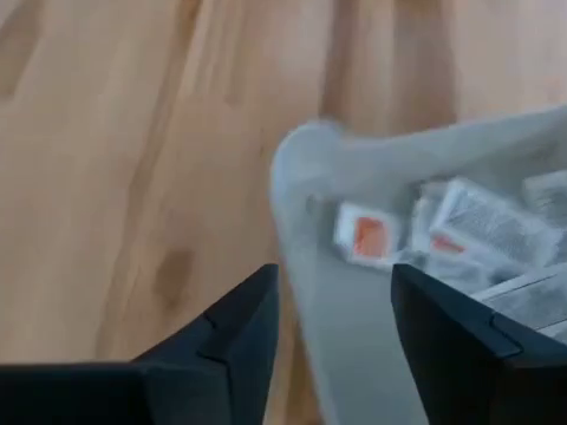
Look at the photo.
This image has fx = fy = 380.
(1) Tell me the depth offset from pixel [88, 279] to pixel [305, 33].
Solution: roughly 2.2 inches
(2) Depth estimate for pixel [391, 201], please.
Solution: roughly 8.0 inches
(3) is pixel [90, 151] closer than 20 inches to the camera
Answer yes or no.
Solution: yes
(4) Find the depth of pixel [428, 344].
Solution: roughly 3.1 inches
(5) Report the depth value at pixel [419, 124].
Solution: roughly 9.3 inches
(6) Tell me the distance from the viewpoint to pixel [356, 397].
Solution: roughly 6.8 inches
